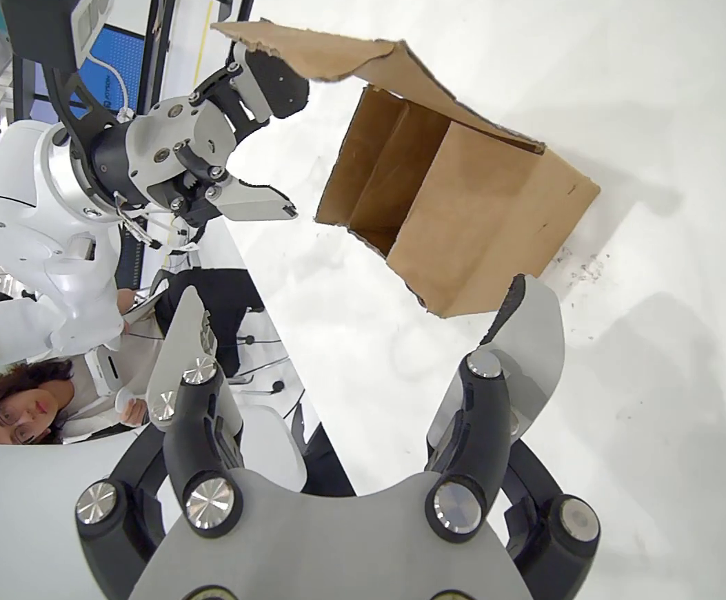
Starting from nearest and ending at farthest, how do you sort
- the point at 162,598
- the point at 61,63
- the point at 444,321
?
the point at 162,598
the point at 61,63
the point at 444,321

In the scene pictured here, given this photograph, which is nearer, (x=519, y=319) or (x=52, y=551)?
(x=519, y=319)

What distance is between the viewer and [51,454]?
333mm

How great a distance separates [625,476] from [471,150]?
176 mm

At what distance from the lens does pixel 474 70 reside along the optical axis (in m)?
0.213

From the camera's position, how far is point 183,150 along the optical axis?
178mm

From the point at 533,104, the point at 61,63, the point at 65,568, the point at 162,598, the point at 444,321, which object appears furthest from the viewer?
the point at 65,568

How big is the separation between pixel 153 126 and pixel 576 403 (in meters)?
0.303

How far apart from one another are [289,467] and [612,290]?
0.431 m

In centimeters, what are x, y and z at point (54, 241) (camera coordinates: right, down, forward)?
(-24.2, -4.4, 23.5)

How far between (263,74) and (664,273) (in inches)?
10.12

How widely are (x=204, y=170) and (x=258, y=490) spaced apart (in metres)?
0.176

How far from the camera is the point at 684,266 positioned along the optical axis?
146 millimetres

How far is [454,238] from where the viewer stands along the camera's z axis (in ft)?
0.461

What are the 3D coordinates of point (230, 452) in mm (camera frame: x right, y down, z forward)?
(-33, 37, 80)

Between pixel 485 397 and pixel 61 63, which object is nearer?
pixel 485 397

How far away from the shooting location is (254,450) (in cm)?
43.8

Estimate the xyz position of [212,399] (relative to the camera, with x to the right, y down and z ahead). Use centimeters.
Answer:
(-3.9, 2.5, 8.1)

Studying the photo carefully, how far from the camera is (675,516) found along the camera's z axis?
152 millimetres

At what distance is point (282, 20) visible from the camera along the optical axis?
1.300ft

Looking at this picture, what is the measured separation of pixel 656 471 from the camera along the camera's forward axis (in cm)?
15.7

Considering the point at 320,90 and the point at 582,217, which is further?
the point at 320,90
